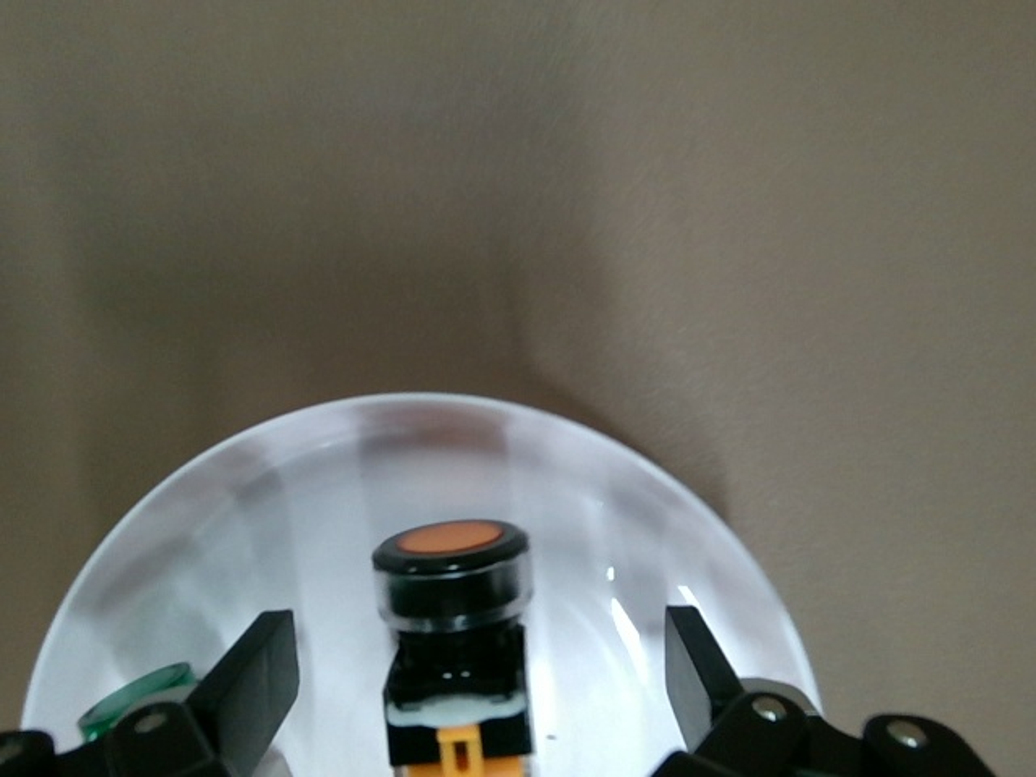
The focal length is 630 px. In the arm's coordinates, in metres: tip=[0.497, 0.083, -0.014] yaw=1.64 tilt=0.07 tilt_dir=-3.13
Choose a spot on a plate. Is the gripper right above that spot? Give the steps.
Plate: pixel (271, 522)
Where the gripper would land: (480, 619)
Error right in the image ≈ -0.047 m
Error up in the image ≈ 0.031 m
Image right, in the arm's axes = (cos(yaw), sin(yaw)) = (cos(1.64), sin(1.64)) = (-0.069, 0.998)
Image up, in the arm's axes = (-sin(yaw), cos(yaw)) = (-0.998, -0.069)
Move = error right × image right + error up × image up = -0.047 × (-0.069, 0.998) + 0.031 × (-0.998, -0.069) = (-0.028, -0.049) m
Target = tip + move = (0.497, 0.083) + (-0.028, -0.049) = (0.469, 0.034) m
Length of the move = √((-0.028)² + (-0.049)²) = 0.056 m
Lined up (within 0.02 m)? 0.056 ≥ 0.02, so no
